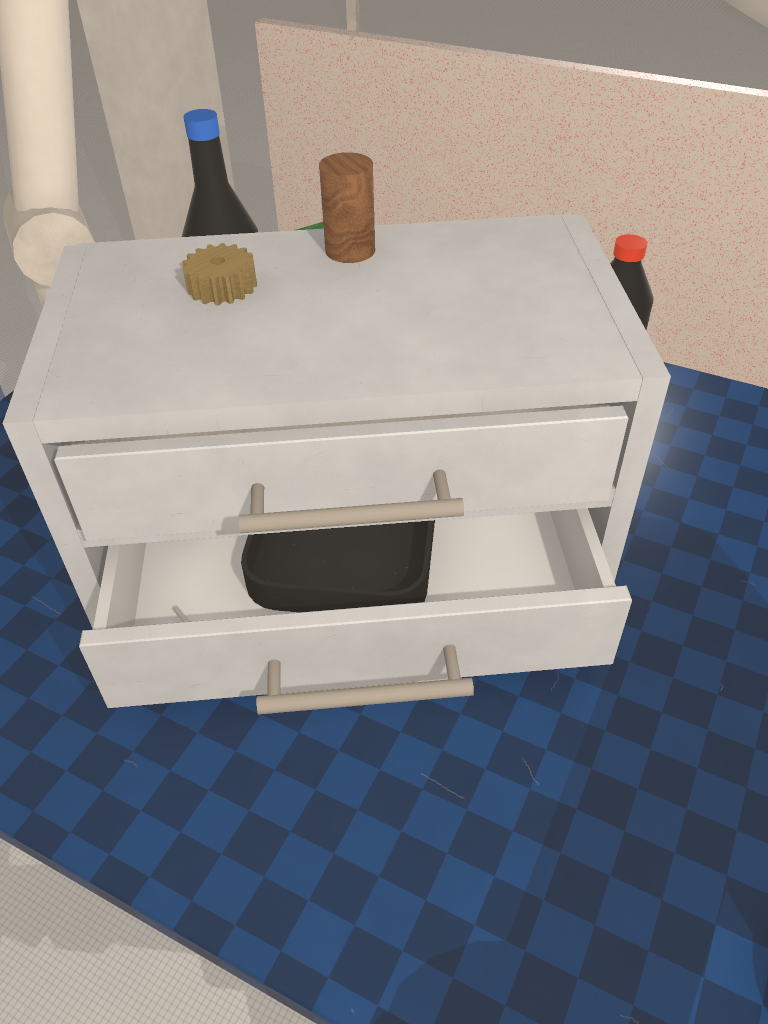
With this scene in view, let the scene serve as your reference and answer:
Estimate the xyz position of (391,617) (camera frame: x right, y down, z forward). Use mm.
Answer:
(5, 65, 521)

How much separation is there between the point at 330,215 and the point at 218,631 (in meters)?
0.291

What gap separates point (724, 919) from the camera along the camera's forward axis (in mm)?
566

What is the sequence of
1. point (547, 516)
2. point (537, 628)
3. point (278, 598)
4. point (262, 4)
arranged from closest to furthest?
point (537, 628), point (278, 598), point (547, 516), point (262, 4)

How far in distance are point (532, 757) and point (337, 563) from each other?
21.1cm

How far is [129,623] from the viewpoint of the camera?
1.949ft

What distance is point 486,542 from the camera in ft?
2.154

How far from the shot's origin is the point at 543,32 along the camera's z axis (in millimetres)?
3875

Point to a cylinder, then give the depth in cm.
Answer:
(348, 206), 57.4 cm

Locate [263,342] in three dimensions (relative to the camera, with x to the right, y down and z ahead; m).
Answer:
(-0.076, -0.107, 0.538)

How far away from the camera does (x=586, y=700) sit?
0.685m

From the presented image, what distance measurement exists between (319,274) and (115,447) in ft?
0.641

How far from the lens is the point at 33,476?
51.5 centimetres

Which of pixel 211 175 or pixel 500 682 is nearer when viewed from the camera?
pixel 500 682

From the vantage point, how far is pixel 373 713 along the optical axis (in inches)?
26.76

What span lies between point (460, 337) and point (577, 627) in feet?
0.653

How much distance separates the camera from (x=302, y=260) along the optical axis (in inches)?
23.93

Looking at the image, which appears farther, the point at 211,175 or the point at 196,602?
the point at 211,175
